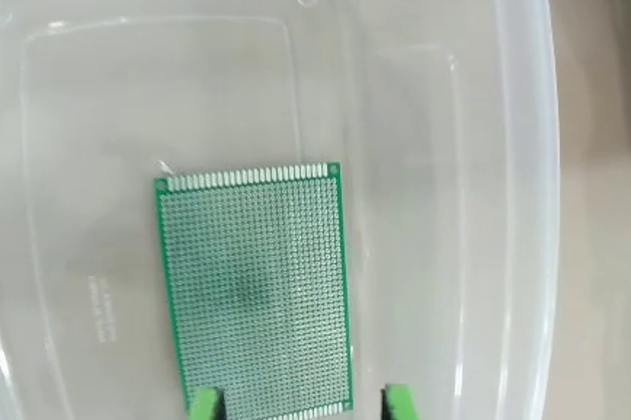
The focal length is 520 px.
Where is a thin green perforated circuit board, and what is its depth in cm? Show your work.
Pixel: (253, 246)
Edges: (171, 307), (346, 292)
Span in pixels = sqrt((346 - 171)**2 + (307 - 292)**2) = 176 px
Actual span ~ 7.8 cm
Distance from the camera = focal length * actual span / span in pixels = 520 * 7.8 / 176 = 23.0 cm
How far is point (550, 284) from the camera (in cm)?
28.4
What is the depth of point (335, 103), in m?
0.221
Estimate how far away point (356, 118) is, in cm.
22.5
